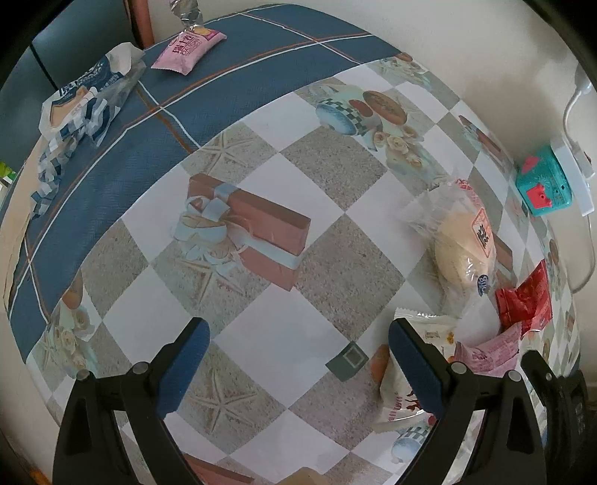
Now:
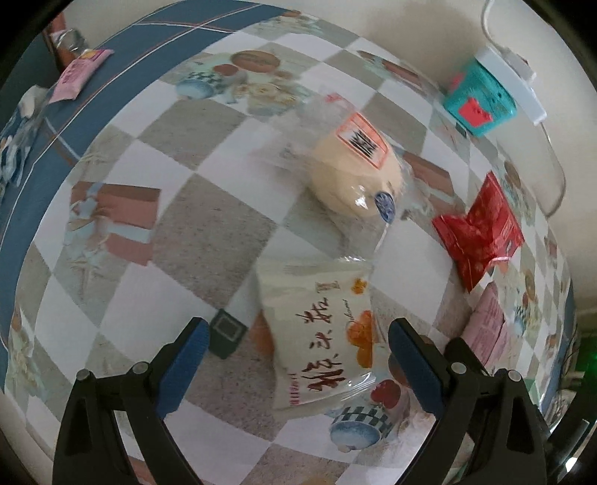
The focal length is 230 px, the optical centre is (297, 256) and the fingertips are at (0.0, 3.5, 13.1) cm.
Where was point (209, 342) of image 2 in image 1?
[335, 367]
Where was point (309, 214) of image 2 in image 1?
[425, 274]
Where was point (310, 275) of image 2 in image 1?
[423, 325]
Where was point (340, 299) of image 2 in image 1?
[439, 346]
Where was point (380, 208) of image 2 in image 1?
[479, 285]
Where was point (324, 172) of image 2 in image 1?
[452, 248]
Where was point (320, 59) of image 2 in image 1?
[434, 120]
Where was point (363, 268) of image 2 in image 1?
[454, 324]
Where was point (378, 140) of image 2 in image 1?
[489, 233]
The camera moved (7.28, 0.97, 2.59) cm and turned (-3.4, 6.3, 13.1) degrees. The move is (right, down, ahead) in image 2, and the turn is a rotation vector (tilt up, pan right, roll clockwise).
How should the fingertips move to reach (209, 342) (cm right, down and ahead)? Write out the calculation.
Same point in image 1: (335, 367)
Lens distortion: too large to triangulate
Depth ≈ 11.5 cm
Right of the camera ≈ -4.9 cm
Down from the camera ≈ 4.8 cm
Offset = (right, down, depth) - fingertips = (-4.9, 4.8, 11.5) - (0.0, 3.5, 13.1) = (-4.9, 1.3, -1.6) cm
Between the fingers? maybe
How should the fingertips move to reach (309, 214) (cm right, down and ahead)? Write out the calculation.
Same point in image 1: (425, 274)
Lens distortion: too large to triangulate
Depth ≈ 14.0 cm
Right of the camera = (x - centre x) * depth / focal length = (309 - 297) * 14.0 / 230 = 0.7 cm
Down from the camera = (y - centre y) * depth / focal length = (214 - 256) * 14.0 / 230 = -2.6 cm
Offset = (right, down, depth) - fingertips = (0.7, -2.6, 14.0) - (0.0, 3.5, 13.1) = (0.7, -6.1, 0.9) cm
Between the fingers? no
